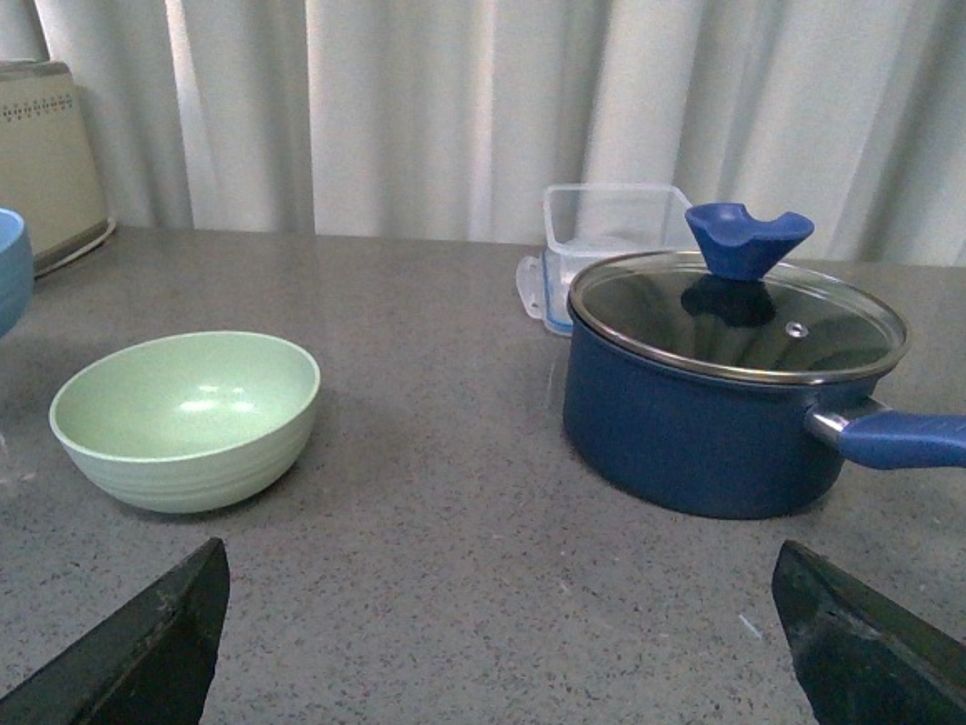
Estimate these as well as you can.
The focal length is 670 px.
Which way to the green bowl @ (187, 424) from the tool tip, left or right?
left
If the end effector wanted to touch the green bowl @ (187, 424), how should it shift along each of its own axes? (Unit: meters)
0.159 meters left, 0.141 meters down, 0.269 meters forward
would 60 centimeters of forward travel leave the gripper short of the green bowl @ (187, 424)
no
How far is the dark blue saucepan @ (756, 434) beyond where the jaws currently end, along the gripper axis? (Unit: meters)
0.192 meters
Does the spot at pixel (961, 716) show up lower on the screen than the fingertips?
yes
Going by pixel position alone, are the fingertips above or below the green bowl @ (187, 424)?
below
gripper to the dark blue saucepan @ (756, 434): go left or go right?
right
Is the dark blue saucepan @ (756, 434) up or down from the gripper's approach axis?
down
